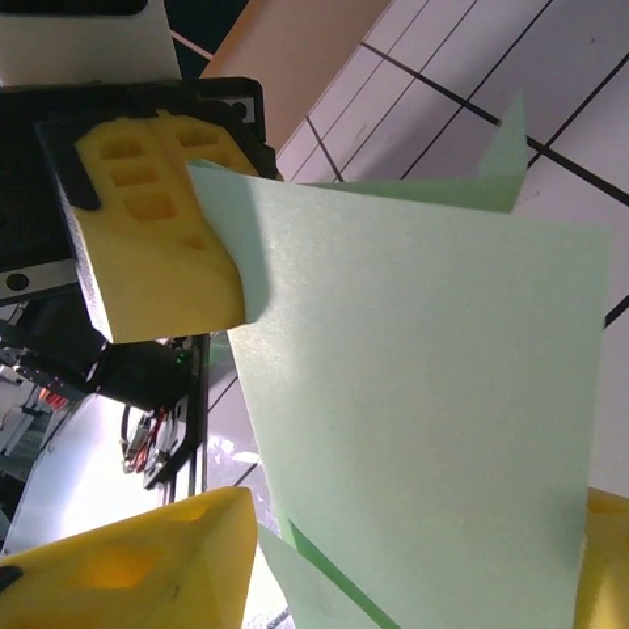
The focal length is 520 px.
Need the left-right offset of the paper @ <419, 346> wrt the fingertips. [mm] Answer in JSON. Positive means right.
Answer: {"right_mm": 4}
